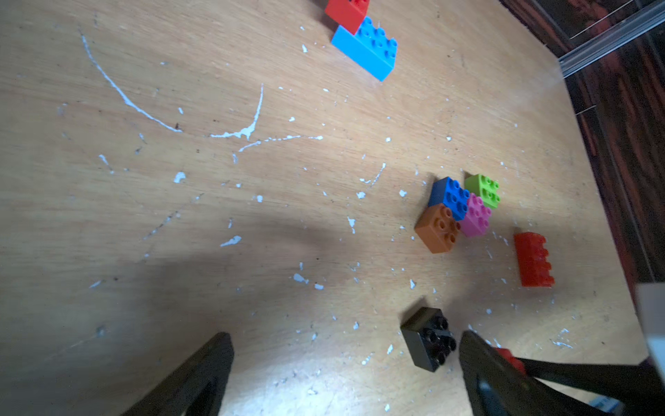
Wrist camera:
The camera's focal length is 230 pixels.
### Find which of the pink brick near x=474, y=224 and the green brick near x=479, y=184 is closer to the robot's fingertips.
The pink brick.

### What is the forward (approach-axis) distance from the jaw tips to the orange brick near x=437, y=228?
117 mm.

### With respect to the gripper, is the orange brick near x=437, y=228 located on the left or on the right?
Right.

